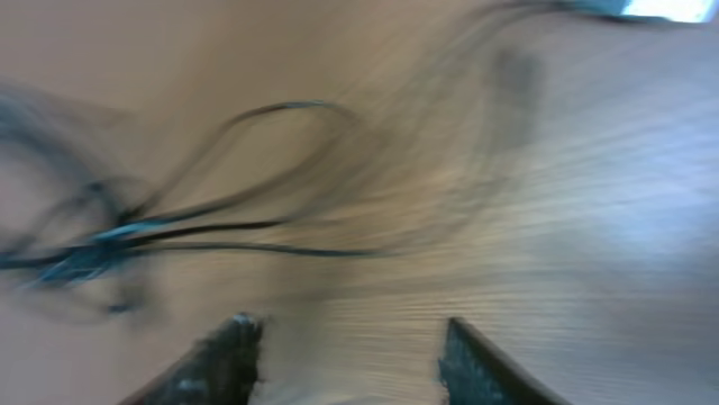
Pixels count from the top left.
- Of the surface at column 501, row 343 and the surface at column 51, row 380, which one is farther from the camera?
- The surface at column 51, row 380.
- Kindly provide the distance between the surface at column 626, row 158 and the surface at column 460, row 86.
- 113 mm.
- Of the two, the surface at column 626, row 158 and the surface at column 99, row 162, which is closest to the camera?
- The surface at column 626, row 158.
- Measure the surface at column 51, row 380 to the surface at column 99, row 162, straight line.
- 463 mm.
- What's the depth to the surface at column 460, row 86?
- 258 mm.
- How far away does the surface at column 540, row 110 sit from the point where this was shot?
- 220 mm.
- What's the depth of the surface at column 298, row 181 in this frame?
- 378 mm.
